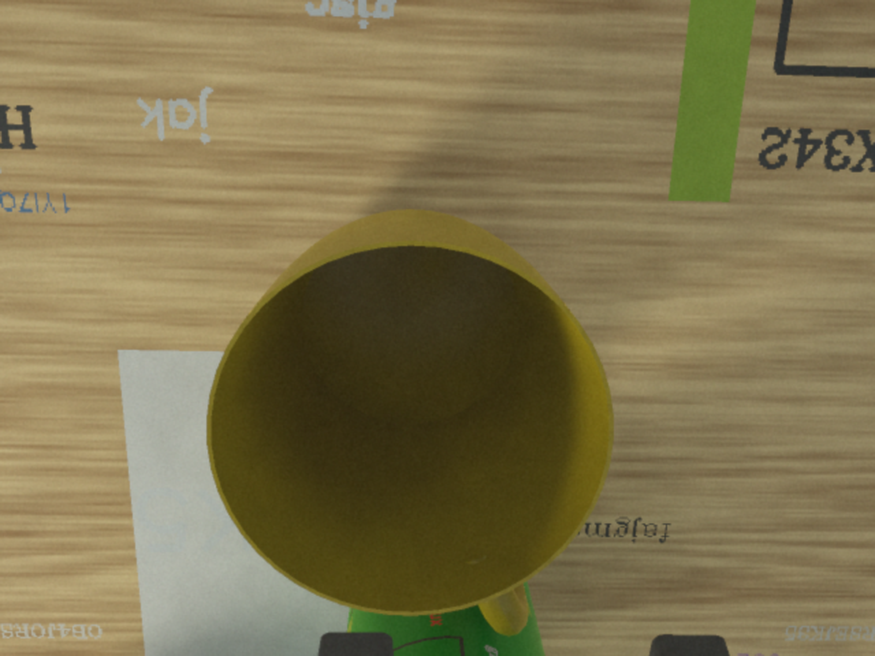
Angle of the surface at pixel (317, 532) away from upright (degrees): 1
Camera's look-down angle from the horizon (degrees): 73
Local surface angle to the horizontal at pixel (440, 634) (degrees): 90
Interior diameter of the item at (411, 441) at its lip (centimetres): 8.7
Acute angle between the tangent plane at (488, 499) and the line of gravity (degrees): 3
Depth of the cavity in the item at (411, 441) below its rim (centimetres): 9.3
